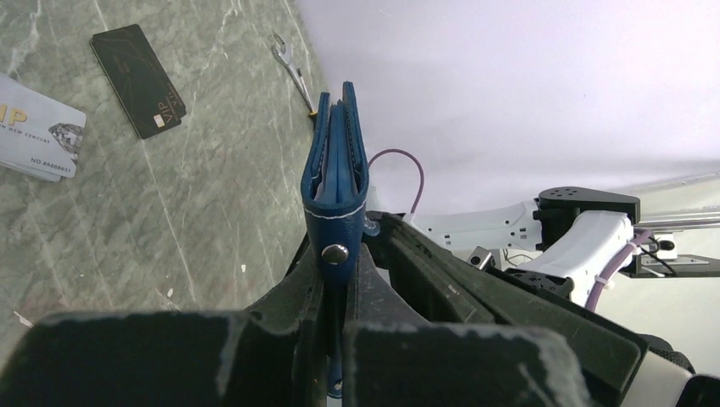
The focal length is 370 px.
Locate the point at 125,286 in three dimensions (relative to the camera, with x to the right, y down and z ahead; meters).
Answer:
(-0.196, 0.068, 0.305)

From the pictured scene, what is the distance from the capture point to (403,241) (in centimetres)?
15.7

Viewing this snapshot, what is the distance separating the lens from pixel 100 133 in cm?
30.0

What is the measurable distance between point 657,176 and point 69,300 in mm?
1000

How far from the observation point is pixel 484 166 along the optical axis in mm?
822

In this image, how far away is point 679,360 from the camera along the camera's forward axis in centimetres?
22.3

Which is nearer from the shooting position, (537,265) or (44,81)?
(44,81)

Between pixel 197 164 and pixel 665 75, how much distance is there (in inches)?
30.68

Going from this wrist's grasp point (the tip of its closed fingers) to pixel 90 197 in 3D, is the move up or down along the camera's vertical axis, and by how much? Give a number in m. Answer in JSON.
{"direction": "up", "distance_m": 0.024}

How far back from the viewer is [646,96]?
666 mm

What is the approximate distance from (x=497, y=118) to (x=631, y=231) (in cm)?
38.3

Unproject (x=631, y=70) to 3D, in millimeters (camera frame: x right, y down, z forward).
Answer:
(483, -240, 644)

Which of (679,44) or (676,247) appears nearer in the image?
(679,44)

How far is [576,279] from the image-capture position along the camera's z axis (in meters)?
0.331

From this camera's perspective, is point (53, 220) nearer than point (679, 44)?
Yes

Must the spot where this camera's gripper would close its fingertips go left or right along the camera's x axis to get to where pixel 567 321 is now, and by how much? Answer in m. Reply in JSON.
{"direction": "right", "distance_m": 0.097}

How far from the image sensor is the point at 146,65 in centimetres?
34.4

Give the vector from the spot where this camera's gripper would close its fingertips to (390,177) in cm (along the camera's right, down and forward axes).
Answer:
(8.4, -8.6, 75.0)

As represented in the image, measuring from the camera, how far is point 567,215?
18.49 inches

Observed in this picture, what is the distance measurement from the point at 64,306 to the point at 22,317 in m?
0.025

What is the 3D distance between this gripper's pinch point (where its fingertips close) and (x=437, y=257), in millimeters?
42

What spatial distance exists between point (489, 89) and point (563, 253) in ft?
1.443

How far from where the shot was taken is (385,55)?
0.711 meters

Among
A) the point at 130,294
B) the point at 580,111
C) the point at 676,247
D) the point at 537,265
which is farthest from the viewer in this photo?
the point at 676,247

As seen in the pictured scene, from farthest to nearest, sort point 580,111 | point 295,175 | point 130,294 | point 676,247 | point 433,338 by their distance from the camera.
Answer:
point 676,247 → point 580,111 → point 295,175 → point 130,294 → point 433,338

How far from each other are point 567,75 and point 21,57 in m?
0.756

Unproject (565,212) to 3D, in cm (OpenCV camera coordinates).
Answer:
(26.6, 0.9, 47.1)
